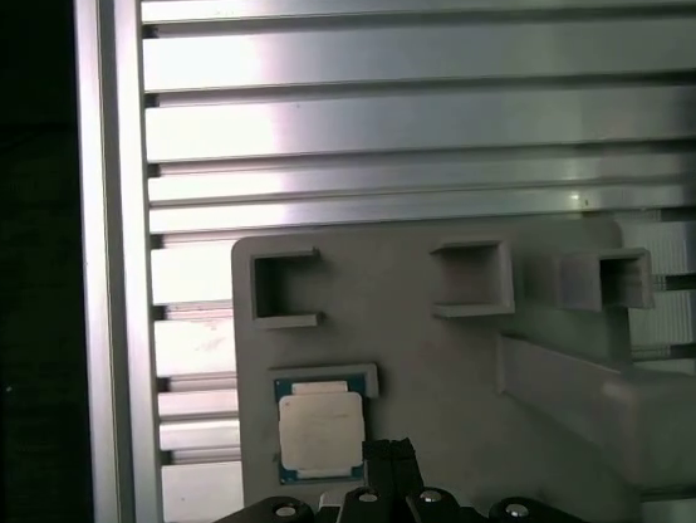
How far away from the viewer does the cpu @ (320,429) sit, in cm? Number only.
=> 25.4
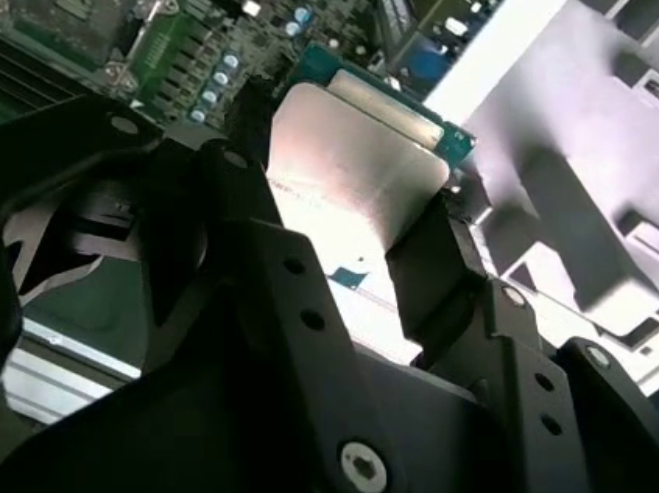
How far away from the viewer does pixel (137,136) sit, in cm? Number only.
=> 10.2
